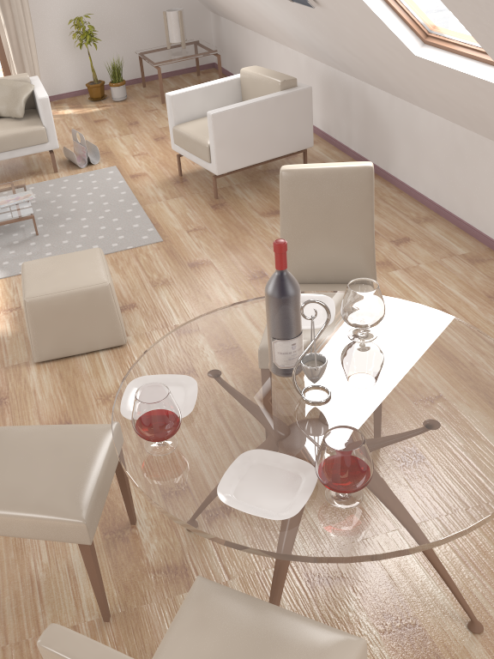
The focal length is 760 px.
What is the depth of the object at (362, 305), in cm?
238.3
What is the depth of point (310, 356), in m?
2.081
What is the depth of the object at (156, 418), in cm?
207.1
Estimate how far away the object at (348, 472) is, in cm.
181.7
